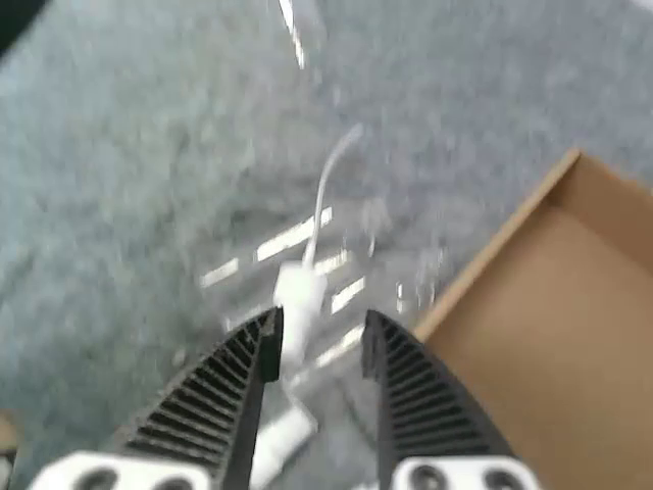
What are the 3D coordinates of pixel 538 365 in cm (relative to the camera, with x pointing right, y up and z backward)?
(11.0, -6.5, -25.2)

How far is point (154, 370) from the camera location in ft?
0.79

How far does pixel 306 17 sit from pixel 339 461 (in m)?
0.29

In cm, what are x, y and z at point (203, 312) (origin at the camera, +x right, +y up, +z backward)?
(-7.3, -3.7, -25.2)

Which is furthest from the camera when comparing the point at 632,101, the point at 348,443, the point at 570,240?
the point at 632,101

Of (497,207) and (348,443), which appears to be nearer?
(348,443)

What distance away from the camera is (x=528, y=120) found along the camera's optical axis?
313mm

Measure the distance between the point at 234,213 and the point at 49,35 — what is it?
189 millimetres

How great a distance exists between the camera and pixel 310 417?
0.784ft

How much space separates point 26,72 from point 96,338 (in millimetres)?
189

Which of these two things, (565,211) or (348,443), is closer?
(348,443)

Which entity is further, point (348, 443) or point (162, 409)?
point (348, 443)

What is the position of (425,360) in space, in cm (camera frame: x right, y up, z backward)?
(2.1, -2.7, -11.0)

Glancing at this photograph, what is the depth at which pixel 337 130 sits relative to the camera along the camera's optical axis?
0.982 feet

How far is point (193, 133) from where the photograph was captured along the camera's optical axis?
292 mm

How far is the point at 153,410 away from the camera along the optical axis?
0.09m

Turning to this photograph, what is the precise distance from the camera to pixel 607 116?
1.048ft

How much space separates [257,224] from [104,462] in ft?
0.68

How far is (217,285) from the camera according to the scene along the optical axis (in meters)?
0.26

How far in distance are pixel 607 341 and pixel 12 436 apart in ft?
1.01

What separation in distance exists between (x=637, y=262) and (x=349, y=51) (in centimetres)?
22.9

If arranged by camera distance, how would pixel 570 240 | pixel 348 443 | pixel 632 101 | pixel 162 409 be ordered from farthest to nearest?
pixel 632 101, pixel 570 240, pixel 348 443, pixel 162 409

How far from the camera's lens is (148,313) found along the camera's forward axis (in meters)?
0.25
